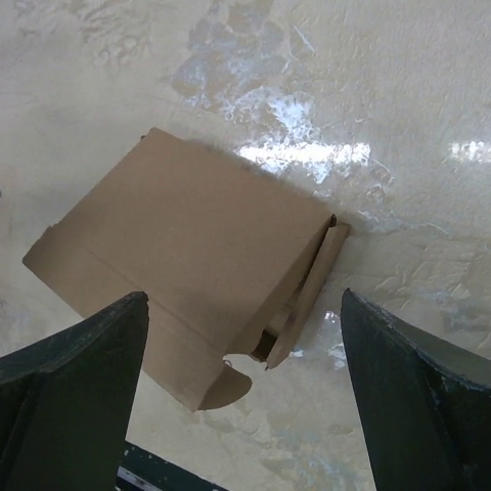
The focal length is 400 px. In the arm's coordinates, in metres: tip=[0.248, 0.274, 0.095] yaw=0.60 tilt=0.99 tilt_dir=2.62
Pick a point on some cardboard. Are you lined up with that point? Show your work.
Cardboard: pixel (230, 251)
Spot straight below the gripper: (290, 289)
Error right in the image ≈ -0.027 m
Error up in the image ≈ 0.017 m
Image right, in the arm's axes = (cos(yaw), sin(yaw)) = (cos(0.60), sin(0.60)) = (0.825, 0.565)
Image up, in the arm's axes = (-sin(yaw), cos(yaw)) = (-0.565, 0.825)
Move = error right × image right + error up × image up = -0.027 × (0.825, 0.565) + 0.017 × (-0.565, 0.825) = (-0.032, -0.001) m
Target = tip + move = (0.248, 0.274) + (-0.032, -0.001) = (0.216, 0.273) m
Length of the move = √((-0.032)² + (-0.001)²) = 0.032 m
Lined up (within 0.02 m)? 0.032 ≥ 0.02, so no
